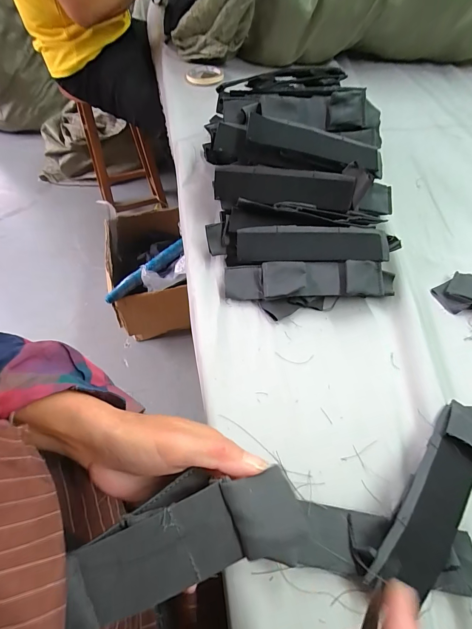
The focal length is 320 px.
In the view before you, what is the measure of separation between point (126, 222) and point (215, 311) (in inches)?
38.84

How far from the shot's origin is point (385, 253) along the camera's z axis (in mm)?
409

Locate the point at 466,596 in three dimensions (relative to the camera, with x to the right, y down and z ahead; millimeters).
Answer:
(184, 225, 252)

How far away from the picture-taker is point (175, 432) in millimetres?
204

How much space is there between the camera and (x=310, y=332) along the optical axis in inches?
15.43

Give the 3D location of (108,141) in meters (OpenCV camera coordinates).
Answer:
(-0.640, -0.871, 1.587)

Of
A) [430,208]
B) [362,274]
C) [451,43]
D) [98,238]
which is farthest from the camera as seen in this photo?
[98,238]

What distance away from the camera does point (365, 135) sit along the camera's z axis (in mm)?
454

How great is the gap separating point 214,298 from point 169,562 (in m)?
0.283

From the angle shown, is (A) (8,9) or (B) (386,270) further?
(A) (8,9)

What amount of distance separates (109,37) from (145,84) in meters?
0.207

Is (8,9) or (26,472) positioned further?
(8,9)

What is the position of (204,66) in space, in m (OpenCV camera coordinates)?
(-0.084, -0.656, 0.833)

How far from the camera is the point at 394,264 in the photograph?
1.400 feet

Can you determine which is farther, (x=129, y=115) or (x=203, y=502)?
(x=129, y=115)

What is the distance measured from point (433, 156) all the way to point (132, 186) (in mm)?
1474

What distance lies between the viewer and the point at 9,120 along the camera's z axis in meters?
1.900

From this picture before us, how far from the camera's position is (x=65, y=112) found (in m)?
1.665

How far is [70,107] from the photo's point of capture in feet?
5.435

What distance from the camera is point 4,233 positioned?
1506mm

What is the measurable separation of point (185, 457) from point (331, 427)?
19.0 centimetres

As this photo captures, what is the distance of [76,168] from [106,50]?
2.857 feet

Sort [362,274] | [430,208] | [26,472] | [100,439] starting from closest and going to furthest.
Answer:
[26,472], [100,439], [362,274], [430,208]
